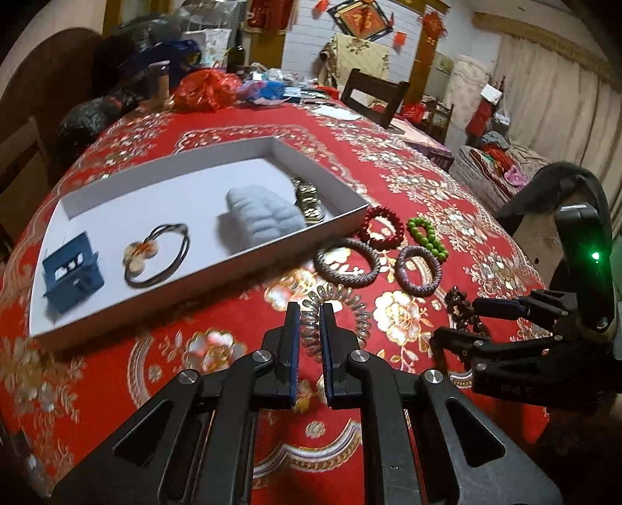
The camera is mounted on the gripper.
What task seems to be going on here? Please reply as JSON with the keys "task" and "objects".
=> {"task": "sorting small accessories into or out of a shallow box", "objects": ["bracelets", "hair ties", "hair clip", "watch"]}
Work out how far point (149, 190) is from the camera's viewpoint. A rough figure will do.
=> 10 inches
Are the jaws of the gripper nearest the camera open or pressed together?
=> They are open, with a gap between the two jaws.
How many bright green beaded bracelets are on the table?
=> There is one bright green beaded bracelet.
